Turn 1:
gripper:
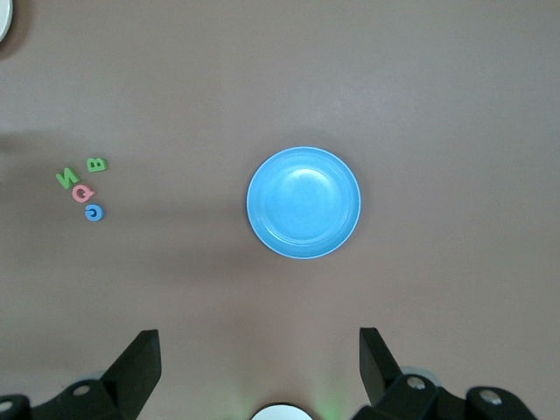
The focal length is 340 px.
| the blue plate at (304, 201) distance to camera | 60.7 cm. |
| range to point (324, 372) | 67.4 cm. |
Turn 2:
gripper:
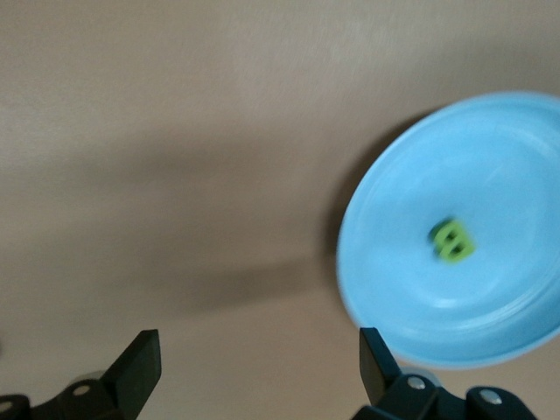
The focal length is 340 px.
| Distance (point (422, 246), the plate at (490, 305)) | 7.9 cm. |
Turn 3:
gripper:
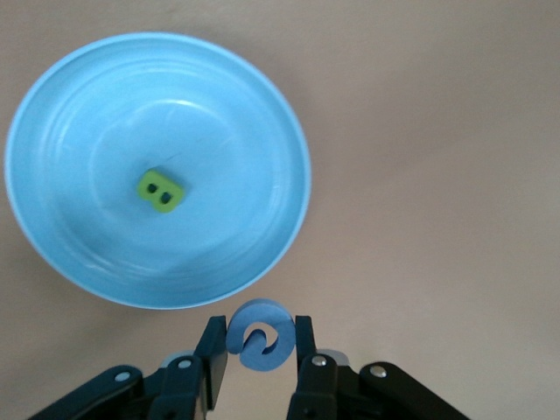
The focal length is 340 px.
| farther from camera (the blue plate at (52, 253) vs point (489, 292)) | Point (489, 292). |
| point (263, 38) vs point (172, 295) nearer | Point (263, 38). |
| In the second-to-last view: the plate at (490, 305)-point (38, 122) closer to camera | Point (38, 122). |
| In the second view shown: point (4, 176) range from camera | 22.3 cm. |
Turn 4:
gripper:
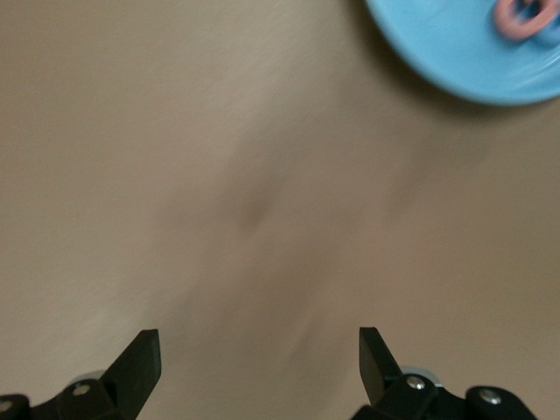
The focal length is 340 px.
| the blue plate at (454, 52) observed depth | 21.1 cm. |
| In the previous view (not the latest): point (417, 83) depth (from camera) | 27.1 cm. |
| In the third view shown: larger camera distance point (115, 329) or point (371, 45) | Point (115, 329). |
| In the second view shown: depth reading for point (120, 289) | 25.3 cm. |
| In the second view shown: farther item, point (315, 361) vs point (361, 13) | Point (315, 361). |
